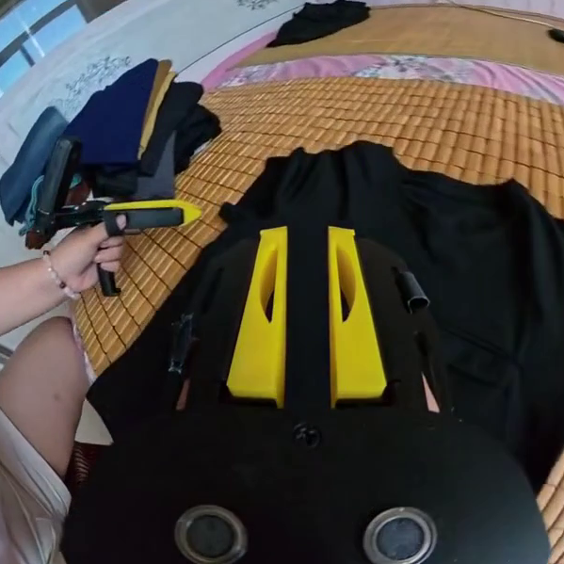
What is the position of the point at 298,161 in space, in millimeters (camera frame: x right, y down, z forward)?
(22, -179, 363)

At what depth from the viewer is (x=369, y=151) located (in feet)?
1.054

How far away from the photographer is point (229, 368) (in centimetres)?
6.9

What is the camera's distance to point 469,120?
0.969 feet

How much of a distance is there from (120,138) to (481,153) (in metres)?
0.645

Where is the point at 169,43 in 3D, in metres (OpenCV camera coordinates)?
(-0.520, -0.964, 0.756)

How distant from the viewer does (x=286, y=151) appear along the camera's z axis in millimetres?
426

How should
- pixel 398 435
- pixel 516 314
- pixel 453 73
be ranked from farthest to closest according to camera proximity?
pixel 453 73 → pixel 516 314 → pixel 398 435

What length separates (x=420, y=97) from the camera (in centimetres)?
36.6

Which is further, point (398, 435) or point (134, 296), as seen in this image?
point (134, 296)

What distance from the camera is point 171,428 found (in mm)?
53

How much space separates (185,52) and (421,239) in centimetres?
123.7

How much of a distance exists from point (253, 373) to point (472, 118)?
1.568 ft

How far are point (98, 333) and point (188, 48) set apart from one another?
117.0 cm

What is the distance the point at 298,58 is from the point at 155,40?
0.644m

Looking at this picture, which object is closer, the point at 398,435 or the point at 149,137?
the point at 398,435

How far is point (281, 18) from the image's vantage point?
951mm

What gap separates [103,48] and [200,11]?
1.557 feet

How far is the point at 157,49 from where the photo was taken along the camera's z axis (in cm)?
74.4

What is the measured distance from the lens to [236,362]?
0.070 metres

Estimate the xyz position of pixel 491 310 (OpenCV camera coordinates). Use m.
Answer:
(0.190, 0.035, 0.195)

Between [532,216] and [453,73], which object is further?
[453,73]

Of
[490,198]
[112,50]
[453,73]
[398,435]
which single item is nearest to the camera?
[398,435]
